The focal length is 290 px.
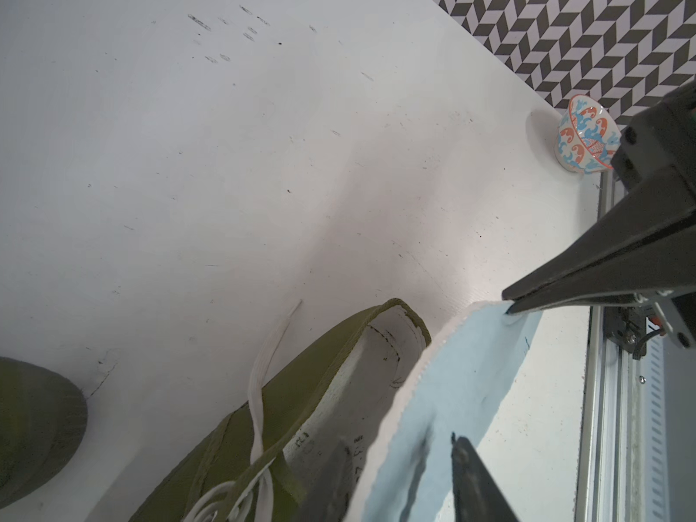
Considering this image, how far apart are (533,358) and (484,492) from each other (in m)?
0.294

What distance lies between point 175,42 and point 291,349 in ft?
0.941

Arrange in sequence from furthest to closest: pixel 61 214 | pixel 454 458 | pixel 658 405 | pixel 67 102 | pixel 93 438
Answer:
pixel 658 405 → pixel 67 102 → pixel 61 214 → pixel 93 438 → pixel 454 458

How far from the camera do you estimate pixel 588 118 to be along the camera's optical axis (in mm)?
409

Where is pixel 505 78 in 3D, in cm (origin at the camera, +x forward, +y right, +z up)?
(43.5, 24.4, 26.4)

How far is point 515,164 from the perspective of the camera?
37.9cm

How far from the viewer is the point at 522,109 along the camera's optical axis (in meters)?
0.423

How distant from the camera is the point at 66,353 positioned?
0.666ft

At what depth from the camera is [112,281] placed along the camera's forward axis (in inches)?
8.76

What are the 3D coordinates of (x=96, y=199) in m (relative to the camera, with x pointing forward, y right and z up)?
(0.237, -0.180, 0.041)

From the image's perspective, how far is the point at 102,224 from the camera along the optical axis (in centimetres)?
23.2

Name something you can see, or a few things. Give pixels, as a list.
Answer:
- patterned bowl [586, 135]
- insole [458, 374]

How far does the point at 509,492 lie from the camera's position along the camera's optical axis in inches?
9.61

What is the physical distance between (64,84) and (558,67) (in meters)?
0.644

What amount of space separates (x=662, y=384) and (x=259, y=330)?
503 mm

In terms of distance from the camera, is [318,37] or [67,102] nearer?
[67,102]

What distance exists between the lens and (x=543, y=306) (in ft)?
0.410

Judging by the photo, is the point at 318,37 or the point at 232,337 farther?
the point at 318,37
